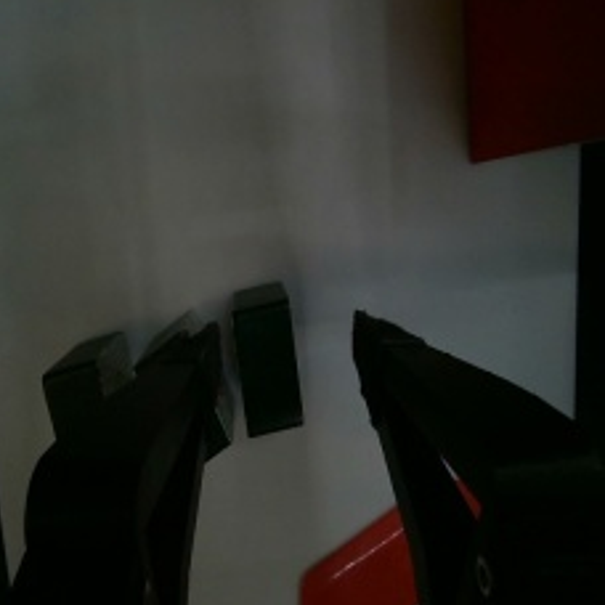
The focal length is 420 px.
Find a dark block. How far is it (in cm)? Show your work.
Pixel: (261, 317)
Edge pixels: (240, 363), (292, 355)
Size in the image = sqrt((292 - 240)^2 + (363 - 355)^2) = 53 px
Physical size: about 1.9 cm
Depth = focal length * physical size / size in the image = 420 * 1.9 / 53 = 15.1 cm
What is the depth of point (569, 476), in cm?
7.1
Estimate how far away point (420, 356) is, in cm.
10.6
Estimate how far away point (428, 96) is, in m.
0.18
